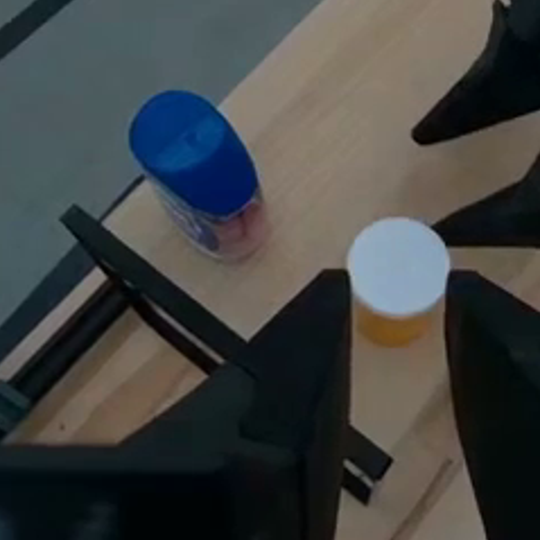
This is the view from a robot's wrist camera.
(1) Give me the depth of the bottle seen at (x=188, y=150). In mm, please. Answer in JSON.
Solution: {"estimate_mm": 317}
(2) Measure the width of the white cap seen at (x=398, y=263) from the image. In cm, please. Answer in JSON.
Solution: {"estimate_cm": 4.4}
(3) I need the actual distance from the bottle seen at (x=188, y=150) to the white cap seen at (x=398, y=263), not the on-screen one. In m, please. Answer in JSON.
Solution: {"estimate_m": 0.103}
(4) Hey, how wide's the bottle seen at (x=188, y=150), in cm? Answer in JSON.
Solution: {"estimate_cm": 4.4}
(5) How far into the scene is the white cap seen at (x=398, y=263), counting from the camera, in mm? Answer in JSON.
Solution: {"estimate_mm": 318}
